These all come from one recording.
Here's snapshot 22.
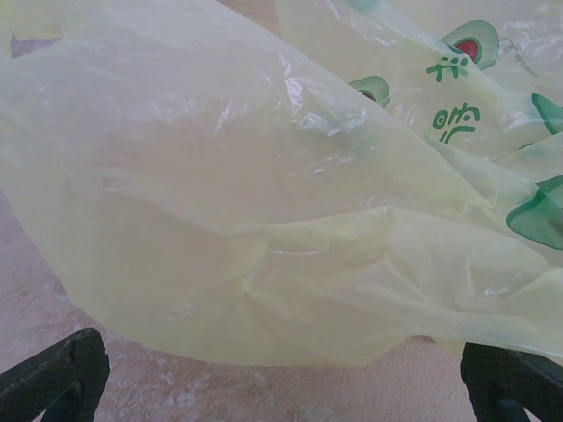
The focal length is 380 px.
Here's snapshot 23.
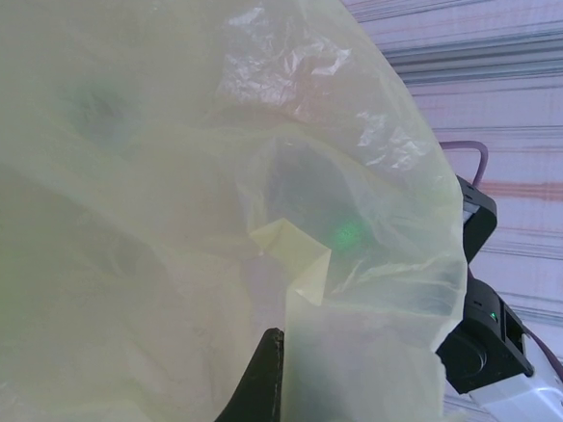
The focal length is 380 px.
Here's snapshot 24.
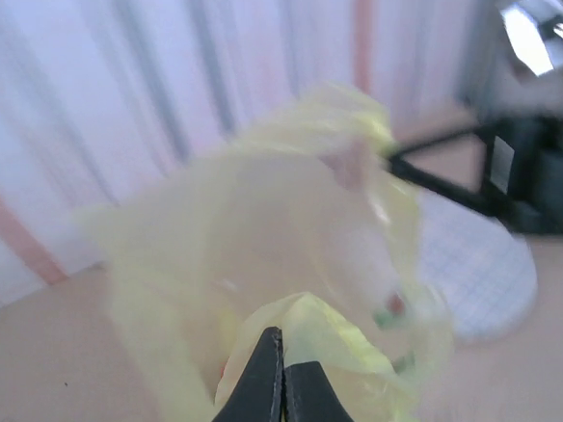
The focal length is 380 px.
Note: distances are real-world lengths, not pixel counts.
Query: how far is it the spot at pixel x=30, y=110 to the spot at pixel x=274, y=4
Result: 35.1 centimeters.
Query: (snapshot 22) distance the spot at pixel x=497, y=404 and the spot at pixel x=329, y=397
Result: 7.9 centimeters.
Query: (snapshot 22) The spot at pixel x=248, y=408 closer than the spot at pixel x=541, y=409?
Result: No.
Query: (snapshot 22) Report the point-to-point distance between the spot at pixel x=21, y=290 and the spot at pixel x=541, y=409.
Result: 21.0 centimeters.
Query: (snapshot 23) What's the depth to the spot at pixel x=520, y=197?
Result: 69.2 centimeters.
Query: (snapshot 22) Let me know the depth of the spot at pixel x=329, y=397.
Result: 14.9 centimeters.
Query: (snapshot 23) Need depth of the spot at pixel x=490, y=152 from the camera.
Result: 71.9 centimeters.
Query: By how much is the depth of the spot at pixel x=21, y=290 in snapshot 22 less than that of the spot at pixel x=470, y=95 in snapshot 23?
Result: 55.8 centimeters.
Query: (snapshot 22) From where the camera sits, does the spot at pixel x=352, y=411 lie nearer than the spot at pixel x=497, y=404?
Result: No.
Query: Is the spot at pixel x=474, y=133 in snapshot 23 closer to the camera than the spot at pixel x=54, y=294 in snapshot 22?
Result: No.
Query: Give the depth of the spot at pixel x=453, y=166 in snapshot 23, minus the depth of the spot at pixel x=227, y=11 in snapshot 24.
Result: 24.1 centimeters.
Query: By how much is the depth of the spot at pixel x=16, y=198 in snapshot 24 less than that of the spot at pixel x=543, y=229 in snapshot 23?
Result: 16.3 centimeters.
